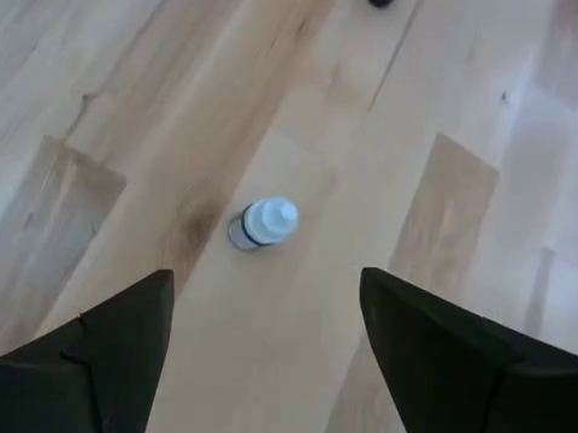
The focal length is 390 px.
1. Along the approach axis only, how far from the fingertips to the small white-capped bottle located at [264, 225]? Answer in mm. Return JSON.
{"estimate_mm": 42}
